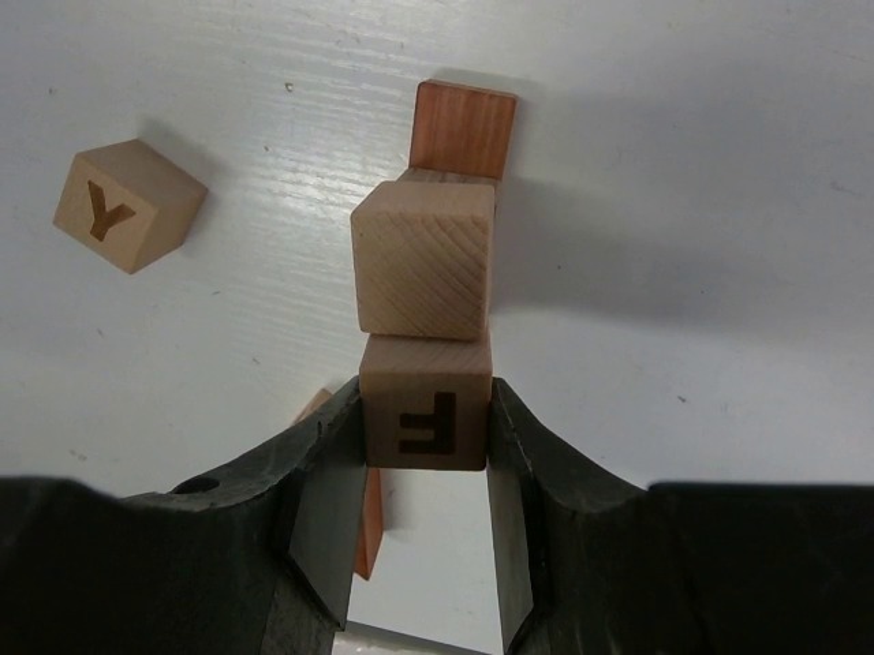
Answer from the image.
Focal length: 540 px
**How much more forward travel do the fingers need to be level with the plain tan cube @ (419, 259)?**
0.005 m

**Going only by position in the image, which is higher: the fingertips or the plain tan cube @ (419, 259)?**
the plain tan cube @ (419, 259)

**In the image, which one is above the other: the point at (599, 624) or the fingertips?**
the fingertips

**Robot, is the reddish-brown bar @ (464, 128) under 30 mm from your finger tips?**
no

